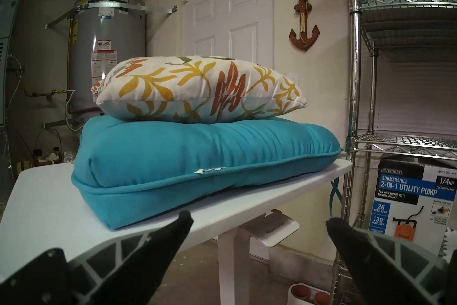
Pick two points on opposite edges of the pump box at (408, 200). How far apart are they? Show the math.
Physical size ≈ 19.9 cm
Edges: (375, 193), (451, 210)
Size in the image = √((451 − 375)² + (210 − 193)²) = 78 px
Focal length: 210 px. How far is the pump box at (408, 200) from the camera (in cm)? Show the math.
Distance = focal length × physical size ÷ size in the image = 210 × 19.9 ÷ 78 = 53.6 cm
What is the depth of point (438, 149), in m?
0.443
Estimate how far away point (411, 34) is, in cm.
61.8
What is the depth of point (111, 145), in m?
0.162
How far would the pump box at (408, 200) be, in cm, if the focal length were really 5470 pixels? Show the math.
Distance = focal length × physical size ÷ size in the image = 5470 × 19.9 ÷ 78 = 1395.6 cm
